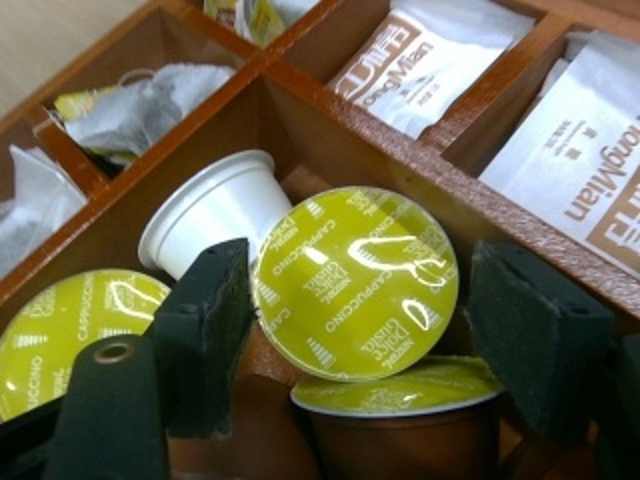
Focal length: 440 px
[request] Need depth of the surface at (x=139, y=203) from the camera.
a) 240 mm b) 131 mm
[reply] b)
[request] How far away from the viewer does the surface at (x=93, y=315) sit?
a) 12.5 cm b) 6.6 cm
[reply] a)
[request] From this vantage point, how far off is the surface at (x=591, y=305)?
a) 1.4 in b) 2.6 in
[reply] b)
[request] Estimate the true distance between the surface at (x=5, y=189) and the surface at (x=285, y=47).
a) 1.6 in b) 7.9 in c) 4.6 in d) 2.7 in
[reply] c)
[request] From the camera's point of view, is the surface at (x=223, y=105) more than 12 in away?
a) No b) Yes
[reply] a)
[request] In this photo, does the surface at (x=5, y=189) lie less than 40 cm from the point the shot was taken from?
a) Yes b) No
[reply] a)
